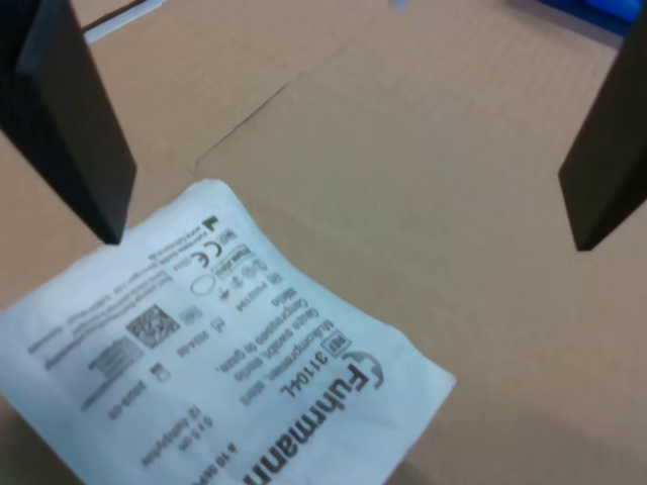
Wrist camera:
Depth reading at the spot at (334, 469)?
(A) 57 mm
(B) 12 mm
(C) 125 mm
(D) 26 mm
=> (C)
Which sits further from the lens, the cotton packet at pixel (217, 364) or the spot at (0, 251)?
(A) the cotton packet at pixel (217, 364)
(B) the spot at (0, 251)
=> (B)
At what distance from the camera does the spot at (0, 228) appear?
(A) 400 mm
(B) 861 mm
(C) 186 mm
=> (C)
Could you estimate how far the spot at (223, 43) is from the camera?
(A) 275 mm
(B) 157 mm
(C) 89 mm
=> (A)
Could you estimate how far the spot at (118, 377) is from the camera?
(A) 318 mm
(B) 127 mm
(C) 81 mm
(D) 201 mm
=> (B)
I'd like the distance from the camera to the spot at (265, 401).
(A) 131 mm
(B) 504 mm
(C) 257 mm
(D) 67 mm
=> (A)
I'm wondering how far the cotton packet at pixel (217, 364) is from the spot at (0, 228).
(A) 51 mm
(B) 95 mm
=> (B)
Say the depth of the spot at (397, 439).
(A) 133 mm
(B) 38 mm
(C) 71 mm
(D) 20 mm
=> (A)
